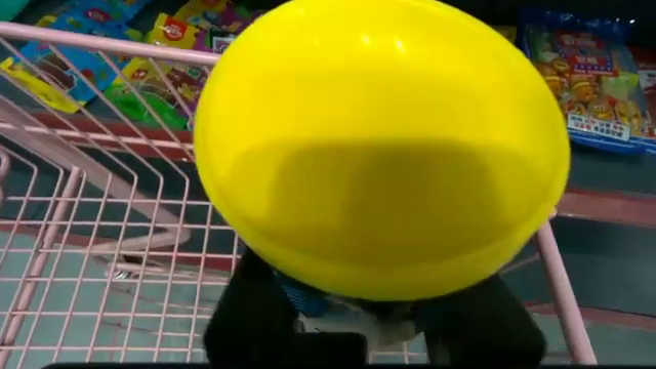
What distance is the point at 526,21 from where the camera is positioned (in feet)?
1.562

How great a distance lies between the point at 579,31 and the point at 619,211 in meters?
0.268

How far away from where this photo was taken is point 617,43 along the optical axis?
0.471 m

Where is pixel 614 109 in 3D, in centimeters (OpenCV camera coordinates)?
(36.1, -10.9, 41.6)

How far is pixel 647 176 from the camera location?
1.317 ft

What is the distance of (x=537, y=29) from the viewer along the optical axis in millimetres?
470

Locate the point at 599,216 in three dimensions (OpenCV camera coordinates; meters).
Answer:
(0.338, 0.028, 0.412)

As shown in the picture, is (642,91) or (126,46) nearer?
(126,46)

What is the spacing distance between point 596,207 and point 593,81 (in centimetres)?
17.1

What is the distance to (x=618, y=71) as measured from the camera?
0.448 meters

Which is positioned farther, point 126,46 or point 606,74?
point 606,74

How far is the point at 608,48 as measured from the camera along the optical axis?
0.465m

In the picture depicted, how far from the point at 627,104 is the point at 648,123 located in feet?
0.109

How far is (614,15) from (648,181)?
271 mm

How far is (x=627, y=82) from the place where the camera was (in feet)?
1.447

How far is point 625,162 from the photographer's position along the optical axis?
40.8 centimetres
